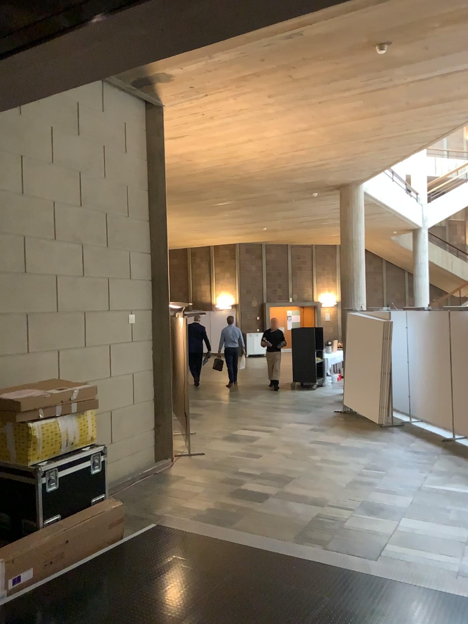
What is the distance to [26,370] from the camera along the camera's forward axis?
4.37m

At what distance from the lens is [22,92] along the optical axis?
2.12m

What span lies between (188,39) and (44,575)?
385 centimetres

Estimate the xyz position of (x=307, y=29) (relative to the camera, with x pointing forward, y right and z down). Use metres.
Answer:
(1.68, 0.23, -0.91)

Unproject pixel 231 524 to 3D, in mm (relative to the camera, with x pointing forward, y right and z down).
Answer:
(4785, -31, 1969)

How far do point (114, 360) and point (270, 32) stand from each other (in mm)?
3749

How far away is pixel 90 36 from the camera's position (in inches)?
67.2

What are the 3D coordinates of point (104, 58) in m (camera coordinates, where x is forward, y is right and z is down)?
(1.85, -0.46, -0.89)

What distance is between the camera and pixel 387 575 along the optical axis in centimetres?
392

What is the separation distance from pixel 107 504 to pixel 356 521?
2260 mm

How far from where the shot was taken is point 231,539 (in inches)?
183

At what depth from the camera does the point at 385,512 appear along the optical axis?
496 centimetres

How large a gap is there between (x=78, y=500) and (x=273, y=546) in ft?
5.69

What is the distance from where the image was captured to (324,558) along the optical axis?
13.7 ft

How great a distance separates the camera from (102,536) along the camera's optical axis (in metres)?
4.46

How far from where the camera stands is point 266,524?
15.7ft
